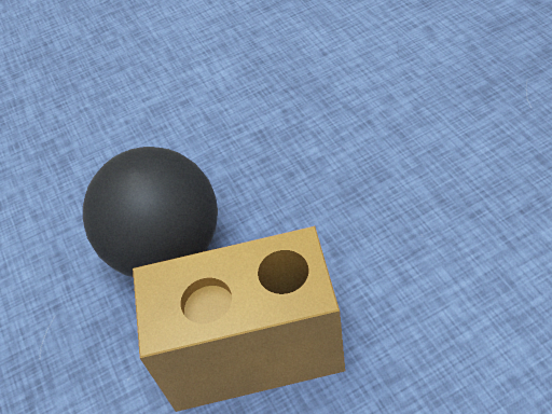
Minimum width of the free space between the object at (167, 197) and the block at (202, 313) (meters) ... 0.013
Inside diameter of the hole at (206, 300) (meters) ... 0.018
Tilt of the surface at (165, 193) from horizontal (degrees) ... 36
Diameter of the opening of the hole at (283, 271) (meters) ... 0.018
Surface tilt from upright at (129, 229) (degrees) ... 40
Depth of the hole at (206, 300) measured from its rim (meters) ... 0.006
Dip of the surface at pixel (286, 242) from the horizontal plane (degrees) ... 0
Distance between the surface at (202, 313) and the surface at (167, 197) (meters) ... 0.051
